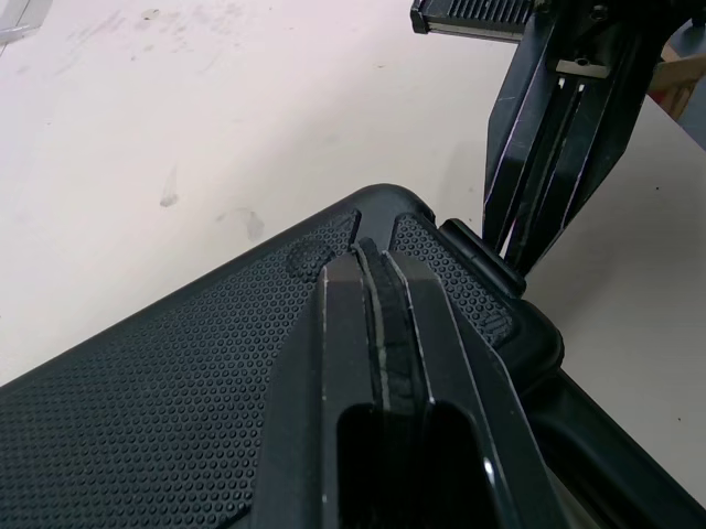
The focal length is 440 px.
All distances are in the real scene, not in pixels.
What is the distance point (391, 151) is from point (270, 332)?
0.128 metres

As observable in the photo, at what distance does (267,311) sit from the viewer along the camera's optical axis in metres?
0.111

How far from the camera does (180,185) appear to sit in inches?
8.74

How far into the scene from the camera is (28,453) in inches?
4.05

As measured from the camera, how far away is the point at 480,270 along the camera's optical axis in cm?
10.8

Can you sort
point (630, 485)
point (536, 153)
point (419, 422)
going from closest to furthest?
point (419, 422) < point (630, 485) < point (536, 153)

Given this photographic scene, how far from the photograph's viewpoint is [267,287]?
0.379 ft

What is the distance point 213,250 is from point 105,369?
9.1 centimetres

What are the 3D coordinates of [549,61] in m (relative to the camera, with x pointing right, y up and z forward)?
(0.057, 0.057, 0.123)

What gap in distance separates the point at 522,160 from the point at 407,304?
72 millimetres

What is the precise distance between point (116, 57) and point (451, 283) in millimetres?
317

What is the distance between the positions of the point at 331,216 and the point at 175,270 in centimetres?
9.7

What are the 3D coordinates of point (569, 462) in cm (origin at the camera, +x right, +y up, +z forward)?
(4.9, -4.5, 9.6)

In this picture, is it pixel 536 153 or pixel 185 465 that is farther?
pixel 536 153

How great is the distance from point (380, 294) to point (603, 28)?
108mm

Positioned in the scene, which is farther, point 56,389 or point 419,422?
point 56,389

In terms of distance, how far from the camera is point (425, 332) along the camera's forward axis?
0.064 meters

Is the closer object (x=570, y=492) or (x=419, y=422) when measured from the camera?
(x=419, y=422)

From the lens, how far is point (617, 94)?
118 mm

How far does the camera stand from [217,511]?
84mm

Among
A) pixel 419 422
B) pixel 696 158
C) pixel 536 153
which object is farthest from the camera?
pixel 696 158

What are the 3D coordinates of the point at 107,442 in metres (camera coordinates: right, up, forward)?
(-0.056, -0.042, 0.099)

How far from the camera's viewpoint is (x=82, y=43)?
1.083 ft
